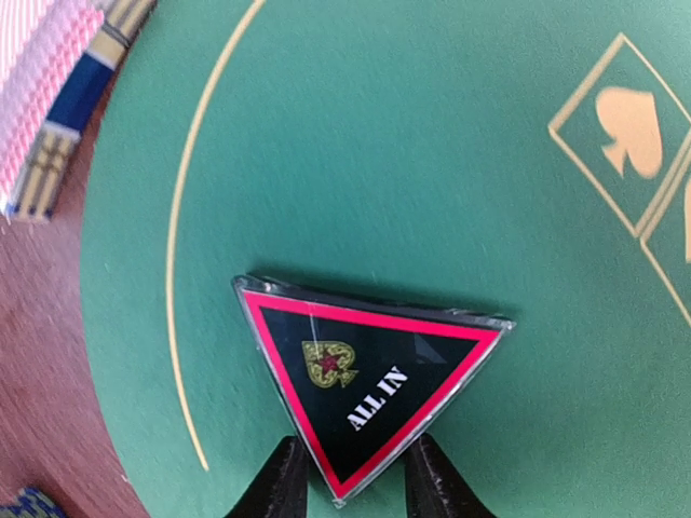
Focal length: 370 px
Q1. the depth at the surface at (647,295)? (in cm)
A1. 8.7 centimetres

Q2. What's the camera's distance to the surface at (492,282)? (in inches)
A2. 3.5 inches

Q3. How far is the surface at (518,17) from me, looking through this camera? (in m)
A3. 0.086 metres

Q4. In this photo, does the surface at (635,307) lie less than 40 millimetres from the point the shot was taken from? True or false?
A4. False

